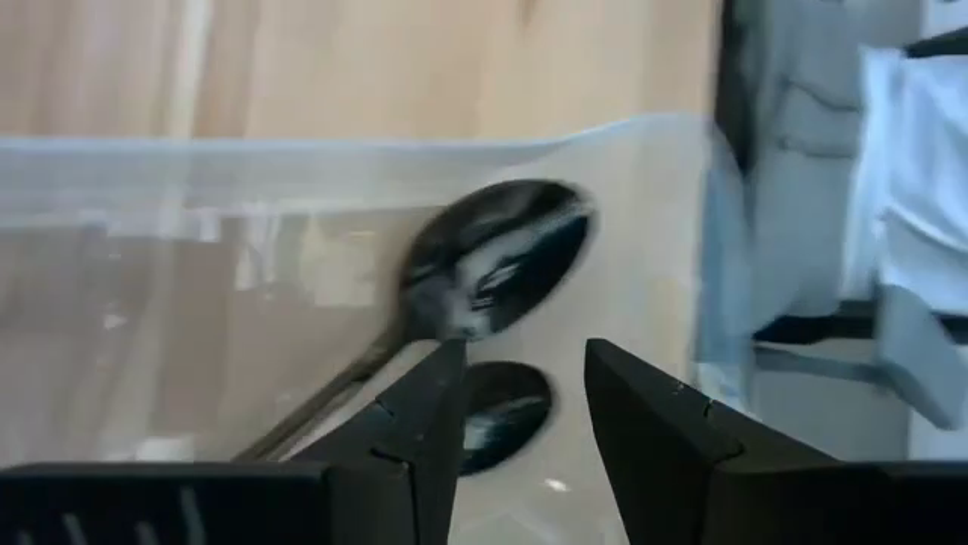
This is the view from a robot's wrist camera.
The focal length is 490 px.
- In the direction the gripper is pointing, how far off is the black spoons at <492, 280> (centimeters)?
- 5.0 cm
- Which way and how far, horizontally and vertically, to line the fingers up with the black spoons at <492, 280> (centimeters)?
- 0.9 cm left and 0.1 cm up
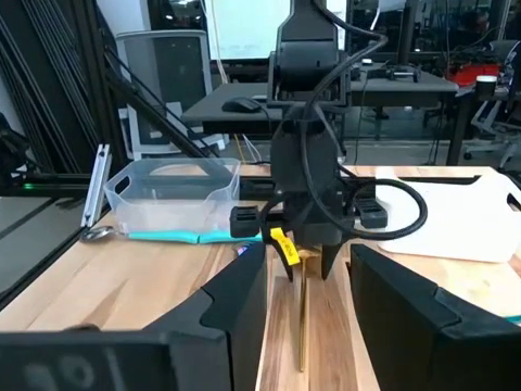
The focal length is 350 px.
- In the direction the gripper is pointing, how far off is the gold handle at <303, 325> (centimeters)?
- 20.7 cm
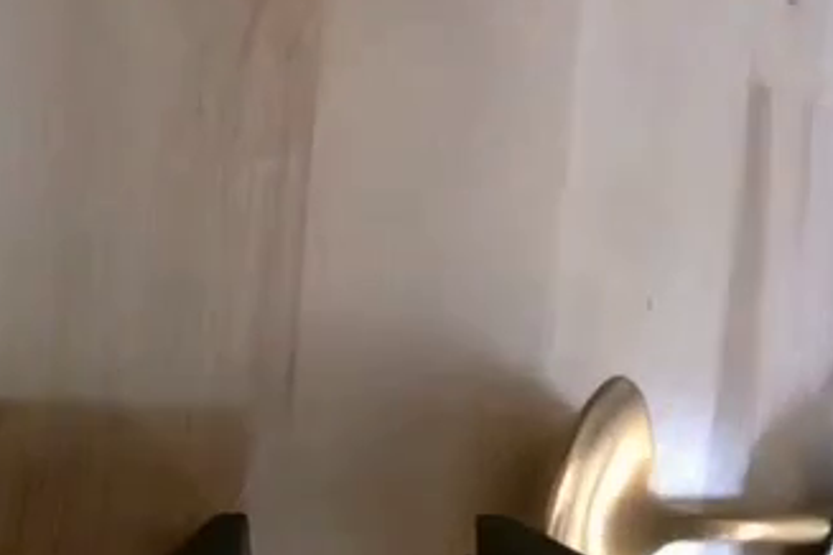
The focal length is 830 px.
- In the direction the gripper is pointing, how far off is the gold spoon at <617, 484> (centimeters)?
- 1.8 cm
